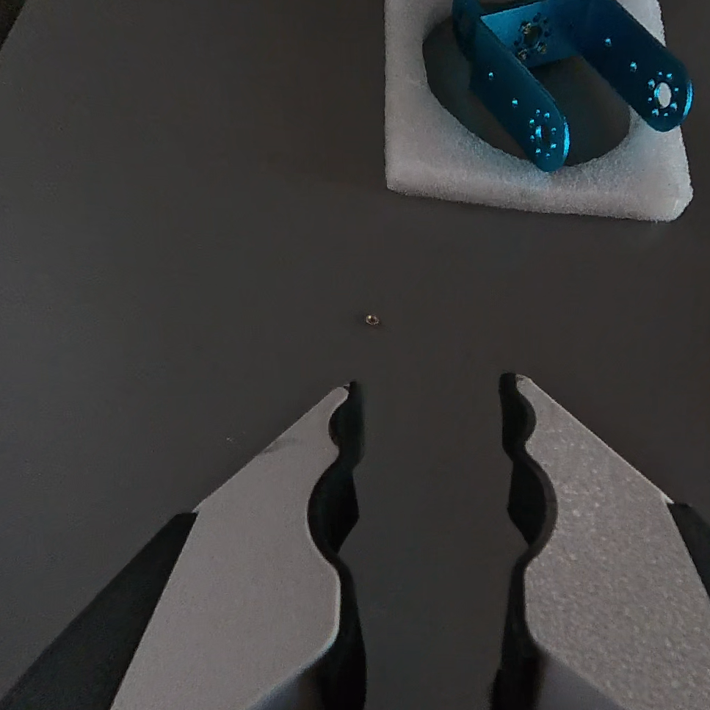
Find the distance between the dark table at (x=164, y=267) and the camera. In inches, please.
Looks like 8.2 inches.
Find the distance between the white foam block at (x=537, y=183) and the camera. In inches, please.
Looks like 8.8 inches.
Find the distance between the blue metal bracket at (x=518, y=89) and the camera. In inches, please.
Looks like 8.7 inches.
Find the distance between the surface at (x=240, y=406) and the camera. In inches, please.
Looks like 7.5 inches.
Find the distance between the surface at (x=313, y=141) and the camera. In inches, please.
Looks like 9.3 inches.
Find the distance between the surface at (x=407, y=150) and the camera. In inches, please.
Looks like 8.8 inches.
